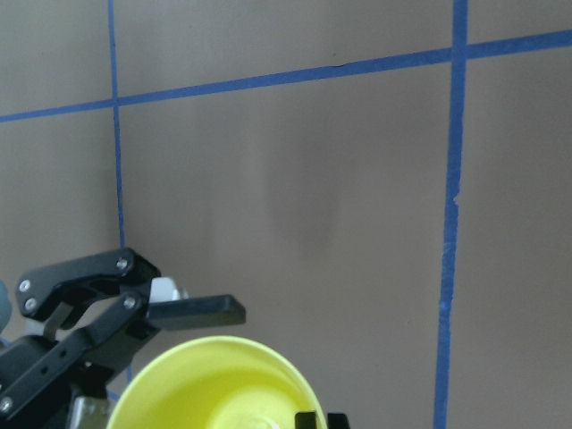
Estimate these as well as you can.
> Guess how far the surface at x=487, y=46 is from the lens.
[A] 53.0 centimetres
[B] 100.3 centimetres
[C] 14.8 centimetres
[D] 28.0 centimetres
D
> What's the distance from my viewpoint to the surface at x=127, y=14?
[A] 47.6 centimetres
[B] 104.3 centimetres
A
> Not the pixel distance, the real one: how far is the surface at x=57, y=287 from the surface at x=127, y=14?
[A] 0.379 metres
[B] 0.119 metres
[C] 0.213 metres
A
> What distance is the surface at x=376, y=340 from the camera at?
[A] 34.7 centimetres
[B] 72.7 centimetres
A
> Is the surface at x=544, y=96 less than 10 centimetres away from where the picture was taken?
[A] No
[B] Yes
A
